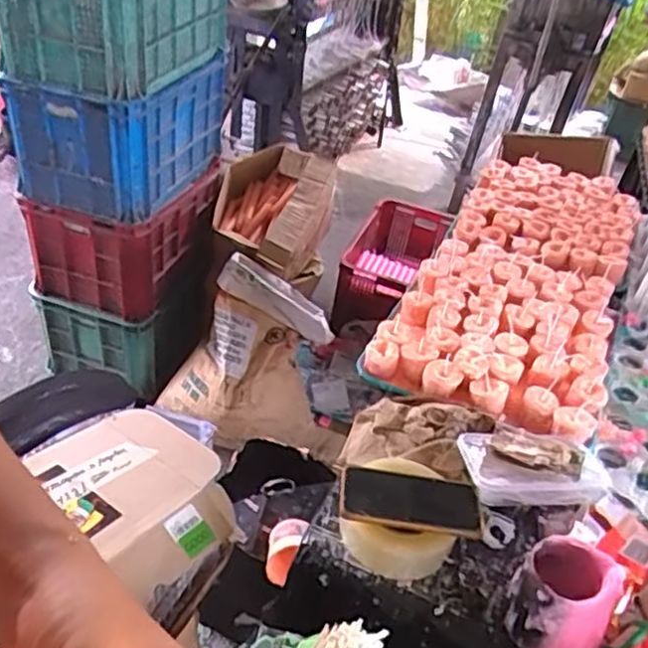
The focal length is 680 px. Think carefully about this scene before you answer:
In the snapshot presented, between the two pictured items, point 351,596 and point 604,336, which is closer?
point 351,596

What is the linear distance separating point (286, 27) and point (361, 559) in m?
1.86

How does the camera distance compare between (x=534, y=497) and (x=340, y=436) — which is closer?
(x=534, y=497)

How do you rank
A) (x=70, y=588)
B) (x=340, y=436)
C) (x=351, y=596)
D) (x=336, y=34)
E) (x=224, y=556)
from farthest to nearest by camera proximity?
(x=336, y=34) > (x=340, y=436) > (x=224, y=556) > (x=351, y=596) > (x=70, y=588)

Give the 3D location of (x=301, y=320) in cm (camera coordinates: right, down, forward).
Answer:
(-5.2, -0.8, 158.1)

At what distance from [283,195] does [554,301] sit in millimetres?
880

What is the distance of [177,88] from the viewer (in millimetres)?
1429

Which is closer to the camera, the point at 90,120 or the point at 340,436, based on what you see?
the point at 90,120

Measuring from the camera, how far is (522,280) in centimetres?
114.5

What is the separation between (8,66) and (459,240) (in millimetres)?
928

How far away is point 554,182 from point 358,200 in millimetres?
1183

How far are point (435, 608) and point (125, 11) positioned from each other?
1.09 m

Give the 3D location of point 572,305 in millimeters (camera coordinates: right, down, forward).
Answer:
(394, -29, 1107)

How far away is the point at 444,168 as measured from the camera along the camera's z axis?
8.971 ft

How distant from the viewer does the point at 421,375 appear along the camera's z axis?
3.172 ft

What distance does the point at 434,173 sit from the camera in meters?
2.78

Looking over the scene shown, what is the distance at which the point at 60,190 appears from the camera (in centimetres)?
142.5

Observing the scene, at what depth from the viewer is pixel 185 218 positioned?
163.5 centimetres

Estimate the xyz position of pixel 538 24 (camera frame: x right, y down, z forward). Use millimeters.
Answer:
(698, -979, 2280)

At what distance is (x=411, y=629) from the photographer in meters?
0.74

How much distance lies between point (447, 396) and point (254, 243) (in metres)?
0.87

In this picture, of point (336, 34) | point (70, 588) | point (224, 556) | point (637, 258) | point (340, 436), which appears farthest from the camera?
point (336, 34)

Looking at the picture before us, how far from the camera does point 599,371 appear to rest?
99.7cm
